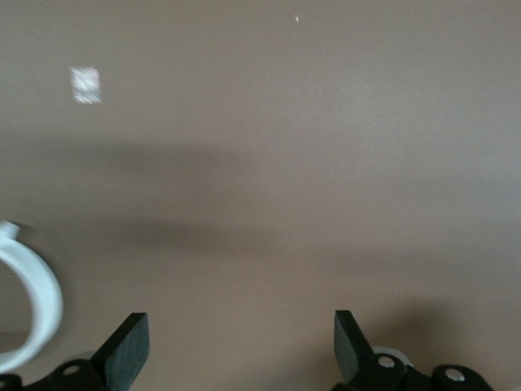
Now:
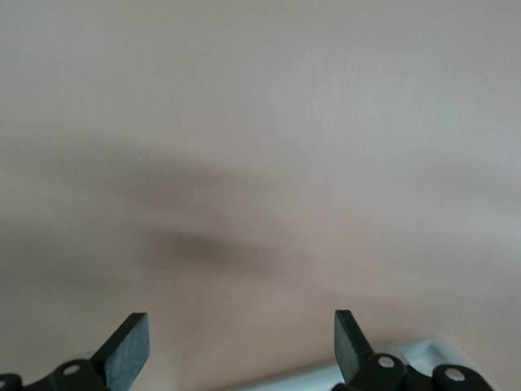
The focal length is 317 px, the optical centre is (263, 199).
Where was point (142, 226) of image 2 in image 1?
[295, 359]
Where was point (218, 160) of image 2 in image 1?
[348, 306]
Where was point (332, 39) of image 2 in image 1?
[424, 214]
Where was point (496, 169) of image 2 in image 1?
out of view
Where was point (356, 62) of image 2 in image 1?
[442, 225]
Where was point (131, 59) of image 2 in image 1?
[281, 250]
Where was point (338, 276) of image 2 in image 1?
hidden
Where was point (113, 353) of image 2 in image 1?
on the gripper
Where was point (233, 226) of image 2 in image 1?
hidden
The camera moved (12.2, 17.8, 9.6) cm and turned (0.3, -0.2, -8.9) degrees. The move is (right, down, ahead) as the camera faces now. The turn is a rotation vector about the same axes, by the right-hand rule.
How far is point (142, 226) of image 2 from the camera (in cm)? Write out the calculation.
Match in image 1: (295, 359)
Lens distortion: small
Corrected for the turn = (295, 359) rotated by (-0.3, 0.2, 8.9) degrees = (271, 364)
Parallax in y = 364 − 226 = 138 px
Pixels from centre = 364 − 199 = 165 px
Depth = (focal length × move down − pixels from centre × move ahead) ÷ parallax = (317 × 17.8 − 165 × 9.6) ÷ 138 = (5642.6 − 1584) ÷ 138 = 4058.6 ÷ 138 = 29.4 cm
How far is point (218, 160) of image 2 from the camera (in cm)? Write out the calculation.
Match in image 1: (348, 306)
Lens distortion: small
Corrected for the turn = (348, 306) rotated by (-0.3, 0.2, 8.9) degrees = (332, 320)
Parallax in y = 320 − 160 = 160 px
Pixels from centre = 320 − 199 = 121 px
Depth = (focal length × move down − pixels from centre × move ahead) ÷ parallax = (317 × 17.8 − 121 × 9.6) ÷ 160 = (5642.6 − 1161.6) ÷ 160 = 4481 ÷ 160 = 28.0 cm
